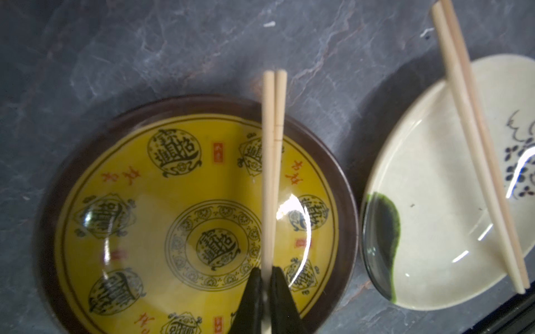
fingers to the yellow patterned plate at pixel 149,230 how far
2.5 inches
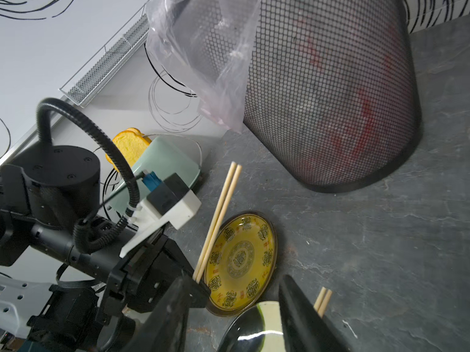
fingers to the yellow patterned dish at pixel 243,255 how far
9.2 inches
